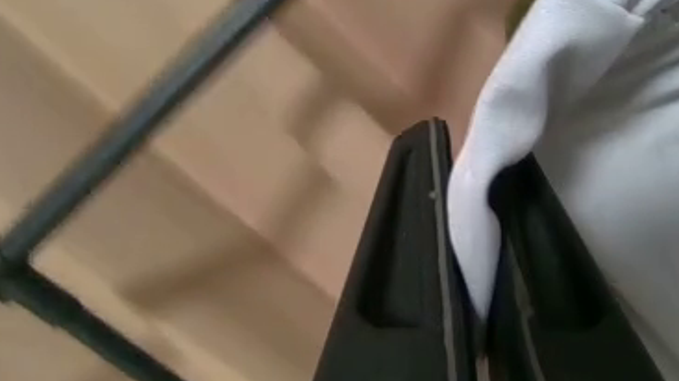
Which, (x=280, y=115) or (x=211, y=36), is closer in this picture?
(x=211, y=36)

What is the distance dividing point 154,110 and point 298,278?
13.71 inches

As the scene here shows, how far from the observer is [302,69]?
47.3 centimetres

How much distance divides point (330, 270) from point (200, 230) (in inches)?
5.82

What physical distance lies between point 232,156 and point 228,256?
0.10 meters

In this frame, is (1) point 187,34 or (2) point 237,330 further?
(2) point 237,330

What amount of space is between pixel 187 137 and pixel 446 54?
0.26 meters

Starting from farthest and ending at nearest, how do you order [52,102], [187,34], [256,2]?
[52,102] > [187,34] > [256,2]

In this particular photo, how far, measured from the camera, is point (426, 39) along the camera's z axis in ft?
1.82

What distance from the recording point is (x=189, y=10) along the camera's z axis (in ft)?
1.46

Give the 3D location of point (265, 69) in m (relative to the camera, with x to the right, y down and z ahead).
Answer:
(-0.057, -0.095, 0.475)

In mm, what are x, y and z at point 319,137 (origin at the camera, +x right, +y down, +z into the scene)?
(-16, -44, 505)

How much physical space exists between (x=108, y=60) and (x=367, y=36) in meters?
0.23

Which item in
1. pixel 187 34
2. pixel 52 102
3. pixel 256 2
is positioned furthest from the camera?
pixel 52 102

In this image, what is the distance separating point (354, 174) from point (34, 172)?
26.6 cm

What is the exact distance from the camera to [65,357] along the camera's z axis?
63.3 cm

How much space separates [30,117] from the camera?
53.8cm

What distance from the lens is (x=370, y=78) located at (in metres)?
0.58

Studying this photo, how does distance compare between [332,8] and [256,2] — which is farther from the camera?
[332,8]

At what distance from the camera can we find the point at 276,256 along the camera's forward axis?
2.158 ft

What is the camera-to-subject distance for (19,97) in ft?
1.76

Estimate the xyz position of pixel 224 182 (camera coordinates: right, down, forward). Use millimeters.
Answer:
(-113, -9, 615)

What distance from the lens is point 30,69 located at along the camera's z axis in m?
0.55
